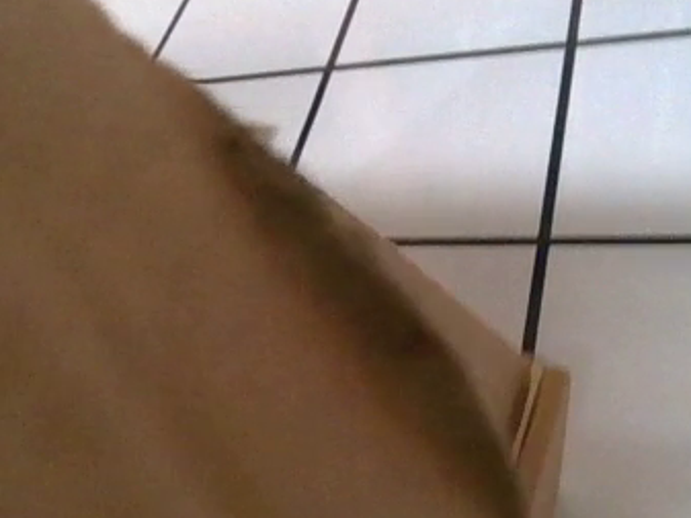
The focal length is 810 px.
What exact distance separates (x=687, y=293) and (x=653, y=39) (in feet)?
0.39

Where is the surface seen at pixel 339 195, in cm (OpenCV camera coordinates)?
(-0.3, -2.3, 30.6)

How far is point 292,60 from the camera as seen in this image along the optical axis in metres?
0.37

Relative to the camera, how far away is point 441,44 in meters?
0.35

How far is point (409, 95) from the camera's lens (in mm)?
333

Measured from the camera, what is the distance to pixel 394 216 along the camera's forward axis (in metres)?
0.29

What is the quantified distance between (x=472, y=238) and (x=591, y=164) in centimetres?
4.8

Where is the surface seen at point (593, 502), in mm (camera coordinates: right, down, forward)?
(63, 62, 204)

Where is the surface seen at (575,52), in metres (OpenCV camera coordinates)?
(0.086, -0.077, 0.323)

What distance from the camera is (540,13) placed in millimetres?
344

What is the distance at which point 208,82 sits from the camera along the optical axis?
0.38 meters

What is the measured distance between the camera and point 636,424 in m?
0.21

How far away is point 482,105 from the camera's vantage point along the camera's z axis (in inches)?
12.48

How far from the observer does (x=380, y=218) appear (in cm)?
29.3
